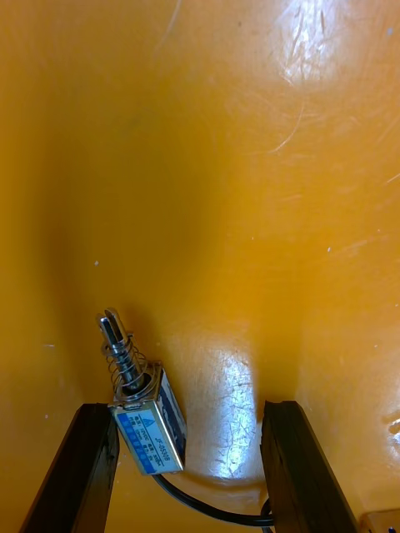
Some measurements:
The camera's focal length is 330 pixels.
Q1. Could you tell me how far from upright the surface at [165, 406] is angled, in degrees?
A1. 1 deg.

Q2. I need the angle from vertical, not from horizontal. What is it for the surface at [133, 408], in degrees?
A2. 74 deg.

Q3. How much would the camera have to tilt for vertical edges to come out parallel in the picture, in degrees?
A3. 65 deg.

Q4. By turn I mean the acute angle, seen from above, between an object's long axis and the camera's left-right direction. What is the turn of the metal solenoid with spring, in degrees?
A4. 68 deg.

